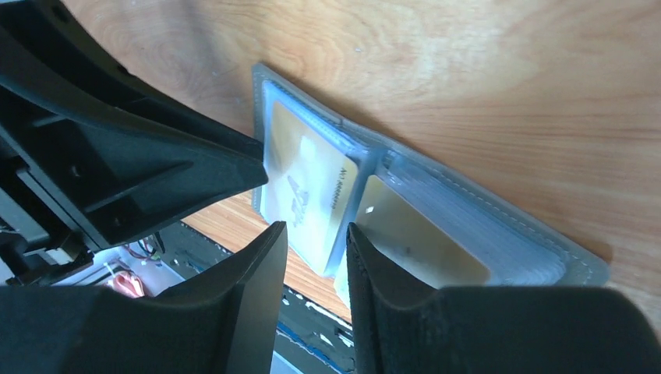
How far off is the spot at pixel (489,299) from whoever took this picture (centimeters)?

3

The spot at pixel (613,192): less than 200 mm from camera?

yep

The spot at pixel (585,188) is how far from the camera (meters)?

0.10

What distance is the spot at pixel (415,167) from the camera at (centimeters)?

13

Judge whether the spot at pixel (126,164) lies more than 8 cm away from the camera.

yep

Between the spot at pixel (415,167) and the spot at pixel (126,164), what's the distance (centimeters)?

12

